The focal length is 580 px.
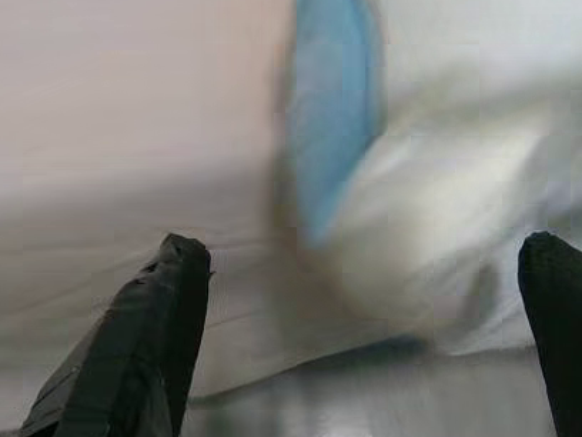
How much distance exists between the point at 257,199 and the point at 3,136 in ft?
0.31

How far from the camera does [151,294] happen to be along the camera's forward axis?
0.283ft

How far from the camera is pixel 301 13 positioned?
213mm

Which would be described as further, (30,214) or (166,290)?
(30,214)

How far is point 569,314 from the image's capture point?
8.8 cm

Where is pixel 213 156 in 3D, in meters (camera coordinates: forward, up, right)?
(0.209, 0.022, -0.027)

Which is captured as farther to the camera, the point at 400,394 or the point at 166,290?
the point at 400,394

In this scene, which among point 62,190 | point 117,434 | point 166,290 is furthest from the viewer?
point 62,190

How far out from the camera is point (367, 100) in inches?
7.09

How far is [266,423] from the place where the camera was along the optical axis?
1.842 ft

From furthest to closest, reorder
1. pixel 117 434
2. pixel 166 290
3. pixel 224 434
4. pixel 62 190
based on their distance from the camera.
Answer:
pixel 224 434 → pixel 62 190 → pixel 166 290 → pixel 117 434

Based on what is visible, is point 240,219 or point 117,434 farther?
point 240,219

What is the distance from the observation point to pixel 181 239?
0.10m

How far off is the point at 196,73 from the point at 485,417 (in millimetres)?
476

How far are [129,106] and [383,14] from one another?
3.84 inches

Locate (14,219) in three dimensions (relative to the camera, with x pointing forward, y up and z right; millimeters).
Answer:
(213, 0, -99)

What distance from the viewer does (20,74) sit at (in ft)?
0.73

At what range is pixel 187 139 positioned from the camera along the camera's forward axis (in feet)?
0.69

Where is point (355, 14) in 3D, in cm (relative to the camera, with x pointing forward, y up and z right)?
(19.3, 6.7, 2.2)

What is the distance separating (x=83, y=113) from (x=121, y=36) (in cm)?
3.6

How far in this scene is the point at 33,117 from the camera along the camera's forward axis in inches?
8.51

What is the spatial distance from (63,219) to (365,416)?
1.398 ft

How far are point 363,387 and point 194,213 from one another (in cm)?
40.9
